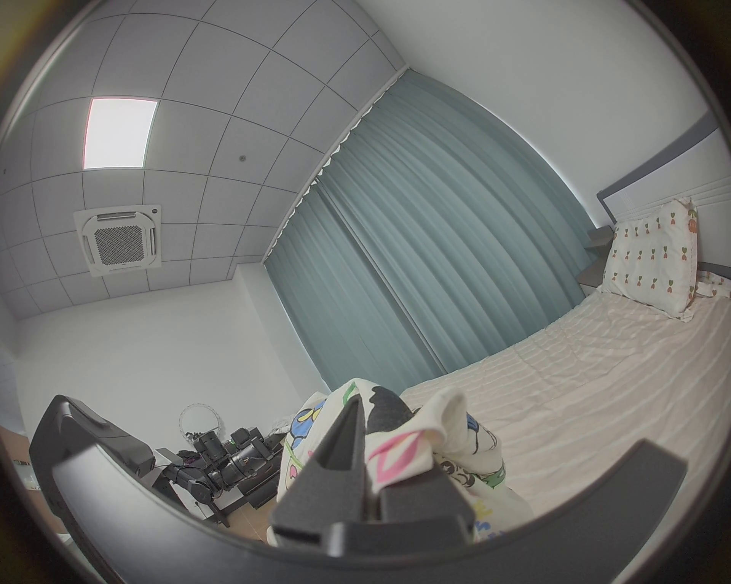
3D dist point (197, 292) to point (339, 129) ... 289 cm
est. distance point (334, 372) to point (186, 310) ... 223 cm
point-to-point distance point (393, 194)–point (329, 172) ... 90 cm
shallower of point (393, 194) and point (197, 292) ... point (393, 194)
